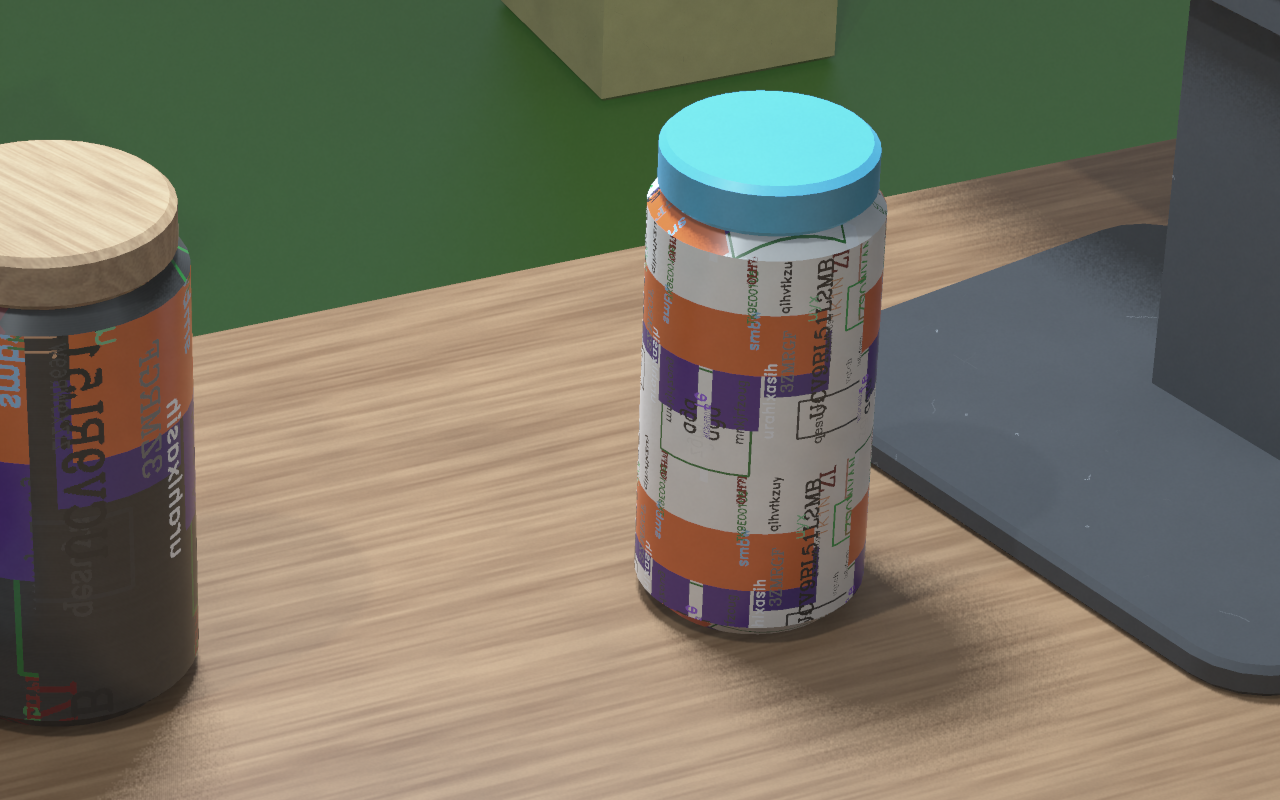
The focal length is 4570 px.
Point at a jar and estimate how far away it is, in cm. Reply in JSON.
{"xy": [759, 360], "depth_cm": 121.7}
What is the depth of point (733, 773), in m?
1.210
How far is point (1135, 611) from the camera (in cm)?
126.8
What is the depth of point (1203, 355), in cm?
135.2
